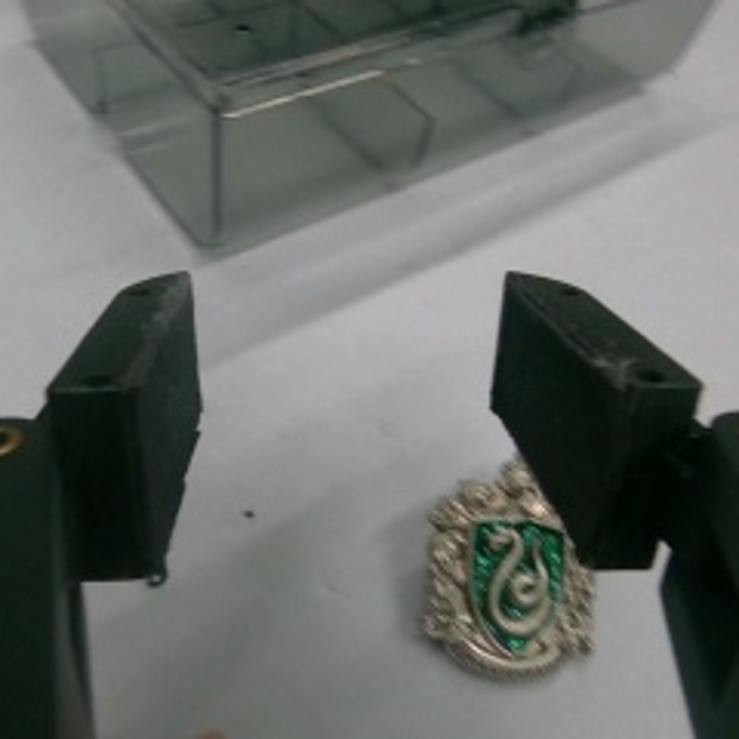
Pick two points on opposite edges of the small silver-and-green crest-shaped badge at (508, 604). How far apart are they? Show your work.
Real size ~ 3.5 cm
Edge pixels: (453, 493), (541, 669)
Apparent size = sqrt((541 - 453)**2 + (669 - 493)**2) = 197 px
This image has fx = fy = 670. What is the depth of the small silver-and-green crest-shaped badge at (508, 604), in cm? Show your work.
Depth = focal length * real size / apparent size = 670 * 3.5 / 197 = 11.9 cm
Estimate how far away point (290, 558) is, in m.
0.128
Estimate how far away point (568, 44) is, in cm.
18.1
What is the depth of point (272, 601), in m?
0.123
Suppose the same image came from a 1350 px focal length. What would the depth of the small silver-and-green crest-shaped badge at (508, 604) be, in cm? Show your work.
Depth = focal length * real size / apparent size = 1350 * 3.5 / 197 = 24.0 cm
